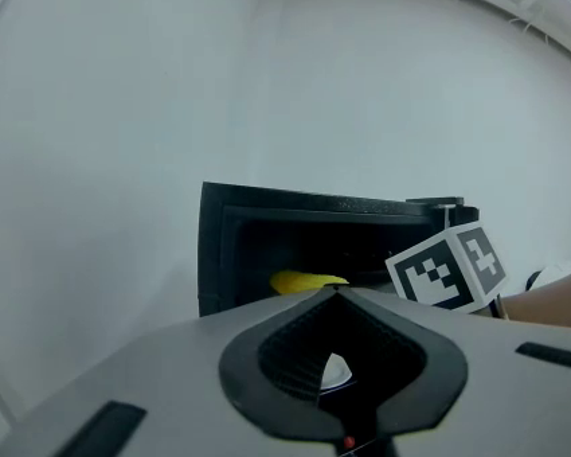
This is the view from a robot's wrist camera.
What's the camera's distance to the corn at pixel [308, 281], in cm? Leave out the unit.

32.7

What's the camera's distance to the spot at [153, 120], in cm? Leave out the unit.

50.0

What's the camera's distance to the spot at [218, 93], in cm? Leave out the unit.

75.0

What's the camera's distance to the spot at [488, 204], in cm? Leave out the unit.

77.5

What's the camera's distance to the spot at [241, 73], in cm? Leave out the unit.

86.8

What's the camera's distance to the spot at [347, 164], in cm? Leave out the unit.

87.3

